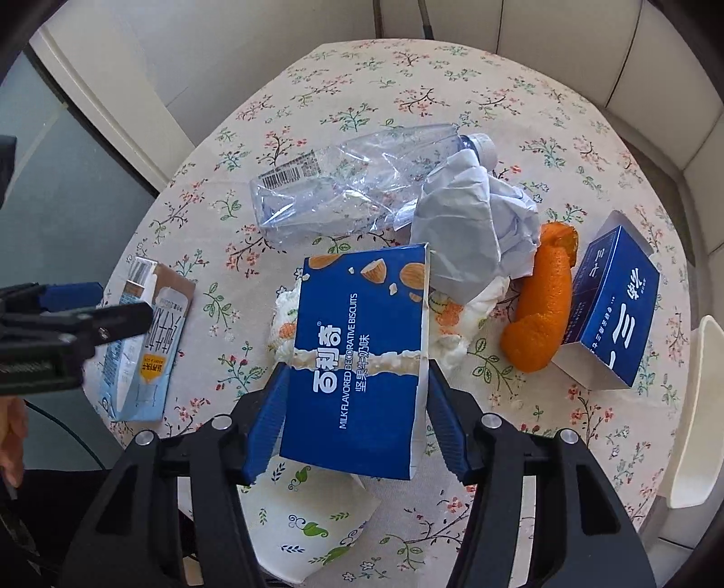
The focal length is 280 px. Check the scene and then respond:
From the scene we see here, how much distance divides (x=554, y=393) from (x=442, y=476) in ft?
0.303

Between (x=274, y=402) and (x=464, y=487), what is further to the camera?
(x=464, y=487)

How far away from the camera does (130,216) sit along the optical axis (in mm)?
265

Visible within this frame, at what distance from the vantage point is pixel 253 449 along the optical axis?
6.9 cm

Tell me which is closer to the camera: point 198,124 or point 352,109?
point 352,109

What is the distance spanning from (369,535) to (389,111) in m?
0.361

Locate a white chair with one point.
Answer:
(693, 407)

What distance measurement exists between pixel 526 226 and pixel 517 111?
0.672 ft

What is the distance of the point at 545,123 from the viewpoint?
0.209 m

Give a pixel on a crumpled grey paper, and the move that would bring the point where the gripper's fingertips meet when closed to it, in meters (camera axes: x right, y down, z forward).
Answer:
(475,226), offset (0.049, -0.067, -0.021)

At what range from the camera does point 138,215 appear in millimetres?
277

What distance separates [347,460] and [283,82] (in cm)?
43.0

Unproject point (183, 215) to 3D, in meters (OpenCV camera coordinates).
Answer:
(-0.177, -0.085, 0.237)

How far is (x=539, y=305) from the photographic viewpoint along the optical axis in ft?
0.438

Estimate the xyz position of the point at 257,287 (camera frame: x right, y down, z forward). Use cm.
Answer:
(-7.3, -0.9, 19.8)

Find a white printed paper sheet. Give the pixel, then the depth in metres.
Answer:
[308, 520], 0.112 metres

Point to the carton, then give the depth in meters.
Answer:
(140, 344), 0.150 meters

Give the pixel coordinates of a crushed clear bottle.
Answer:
(353,190)

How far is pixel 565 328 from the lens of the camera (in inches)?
5.00

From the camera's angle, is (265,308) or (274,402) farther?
(265,308)

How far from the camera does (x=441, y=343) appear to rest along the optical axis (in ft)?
0.470

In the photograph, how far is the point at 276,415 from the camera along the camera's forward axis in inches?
3.66

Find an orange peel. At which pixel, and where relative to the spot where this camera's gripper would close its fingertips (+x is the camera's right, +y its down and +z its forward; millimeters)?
(539, 308), offset (102, -32, 4)
